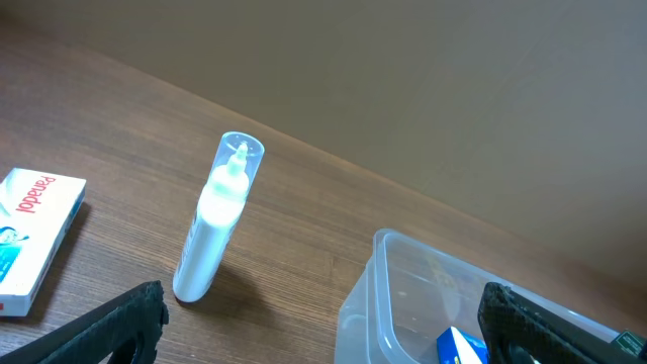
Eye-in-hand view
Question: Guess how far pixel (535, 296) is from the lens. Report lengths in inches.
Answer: 12.1 in

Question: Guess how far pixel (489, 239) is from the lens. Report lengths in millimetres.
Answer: 619 mm

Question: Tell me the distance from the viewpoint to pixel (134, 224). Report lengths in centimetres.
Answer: 29.7 cm

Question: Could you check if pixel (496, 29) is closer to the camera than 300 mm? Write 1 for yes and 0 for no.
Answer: 0

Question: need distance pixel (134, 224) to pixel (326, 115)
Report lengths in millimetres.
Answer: 370 mm

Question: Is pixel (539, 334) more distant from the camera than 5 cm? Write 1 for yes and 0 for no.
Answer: 1

